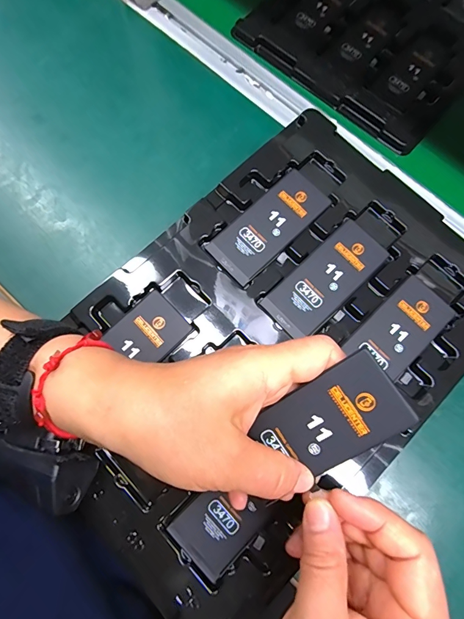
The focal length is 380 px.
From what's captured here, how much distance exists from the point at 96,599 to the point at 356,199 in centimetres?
31.9

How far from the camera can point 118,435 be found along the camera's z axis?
0.546ft

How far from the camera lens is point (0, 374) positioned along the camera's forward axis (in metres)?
0.191

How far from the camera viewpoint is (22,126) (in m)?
0.366

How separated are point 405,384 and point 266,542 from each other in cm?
14.1

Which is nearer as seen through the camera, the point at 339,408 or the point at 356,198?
the point at 339,408

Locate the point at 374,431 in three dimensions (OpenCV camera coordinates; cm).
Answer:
(7.0, 6.0, 18.3)

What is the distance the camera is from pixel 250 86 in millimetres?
391

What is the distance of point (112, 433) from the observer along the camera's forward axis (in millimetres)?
168

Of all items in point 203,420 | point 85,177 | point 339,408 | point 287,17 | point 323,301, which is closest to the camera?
point 203,420

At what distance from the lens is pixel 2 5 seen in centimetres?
40.7

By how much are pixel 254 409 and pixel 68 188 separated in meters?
0.287

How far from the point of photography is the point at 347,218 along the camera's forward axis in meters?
0.292

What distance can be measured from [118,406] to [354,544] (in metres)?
0.151

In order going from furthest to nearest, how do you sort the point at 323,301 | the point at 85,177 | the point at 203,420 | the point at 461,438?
the point at 85,177
the point at 461,438
the point at 323,301
the point at 203,420

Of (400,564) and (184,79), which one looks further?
(184,79)

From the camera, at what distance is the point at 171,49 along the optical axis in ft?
1.313

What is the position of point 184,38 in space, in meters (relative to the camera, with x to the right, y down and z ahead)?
(-0.052, -0.291, 0.404)

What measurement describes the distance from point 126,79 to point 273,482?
40.7 centimetres

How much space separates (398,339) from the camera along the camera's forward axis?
0.892ft

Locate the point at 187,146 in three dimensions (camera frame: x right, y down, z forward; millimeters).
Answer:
(-44, -160, 368)

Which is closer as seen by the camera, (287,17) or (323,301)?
(323,301)

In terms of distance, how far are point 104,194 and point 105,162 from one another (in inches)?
1.34
